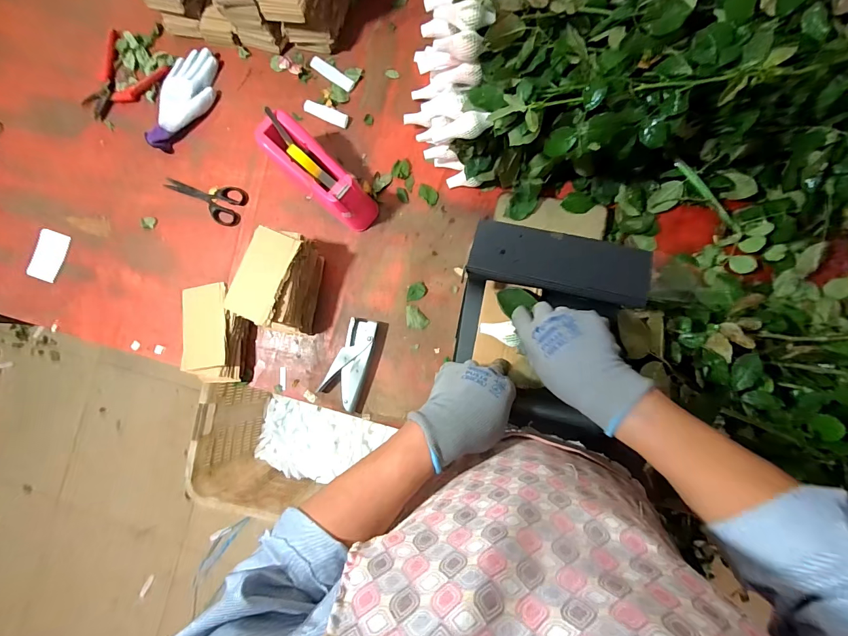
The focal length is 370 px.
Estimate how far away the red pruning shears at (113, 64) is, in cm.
71.9
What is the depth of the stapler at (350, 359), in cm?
62.1
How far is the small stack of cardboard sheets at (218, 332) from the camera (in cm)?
63.7
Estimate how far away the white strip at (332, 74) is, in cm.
67.2
